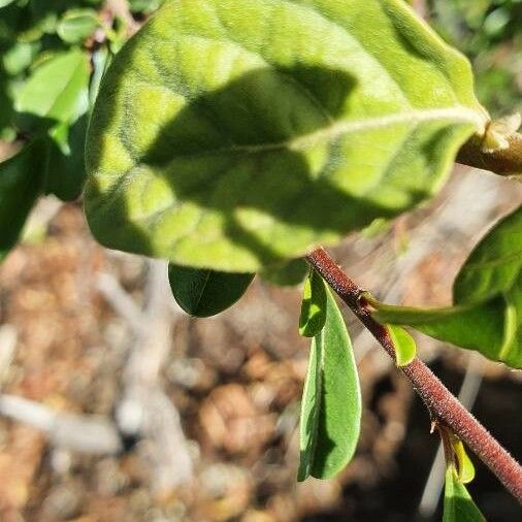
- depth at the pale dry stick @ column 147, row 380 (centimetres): 87.8
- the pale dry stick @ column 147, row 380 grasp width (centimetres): 2.5
